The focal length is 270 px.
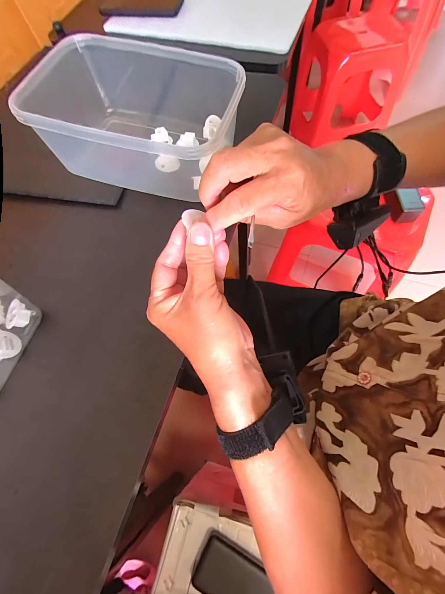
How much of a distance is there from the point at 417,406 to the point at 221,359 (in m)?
0.173

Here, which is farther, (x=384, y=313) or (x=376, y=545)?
(x=384, y=313)

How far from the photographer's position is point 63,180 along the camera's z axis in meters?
0.379

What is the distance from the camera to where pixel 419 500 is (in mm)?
167

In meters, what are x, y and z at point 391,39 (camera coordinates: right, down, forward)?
(0.595, -0.901, 0.933)

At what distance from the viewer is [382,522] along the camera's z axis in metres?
0.180

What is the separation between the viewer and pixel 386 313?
14.58 inches

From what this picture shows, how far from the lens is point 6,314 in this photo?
0.301m

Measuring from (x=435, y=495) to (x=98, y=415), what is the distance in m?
0.273

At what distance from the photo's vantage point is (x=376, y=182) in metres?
0.238

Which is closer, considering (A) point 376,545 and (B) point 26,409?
(A) point 376,545

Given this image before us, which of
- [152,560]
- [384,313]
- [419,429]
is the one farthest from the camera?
[152,560]

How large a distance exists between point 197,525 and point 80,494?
13.11 inches

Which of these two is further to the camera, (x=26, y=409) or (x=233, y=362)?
(x=26, y=409)

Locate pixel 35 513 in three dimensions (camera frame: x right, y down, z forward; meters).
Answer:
(-0.163, 0.189, 0.238)

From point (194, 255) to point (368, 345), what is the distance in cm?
20.6

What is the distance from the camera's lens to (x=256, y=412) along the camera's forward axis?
197mm

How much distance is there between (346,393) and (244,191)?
8.75 inches

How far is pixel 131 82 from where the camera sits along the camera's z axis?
0.386 meters

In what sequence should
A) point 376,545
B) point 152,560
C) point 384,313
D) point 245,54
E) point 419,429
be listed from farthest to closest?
point 152,560
point 245,54
point 384,313
point 419,429
point 376,545

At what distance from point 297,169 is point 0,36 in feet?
2.247

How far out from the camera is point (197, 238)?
198 millimetres

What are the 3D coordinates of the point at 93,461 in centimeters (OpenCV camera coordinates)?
(-11.9, 15.2, 25.0)
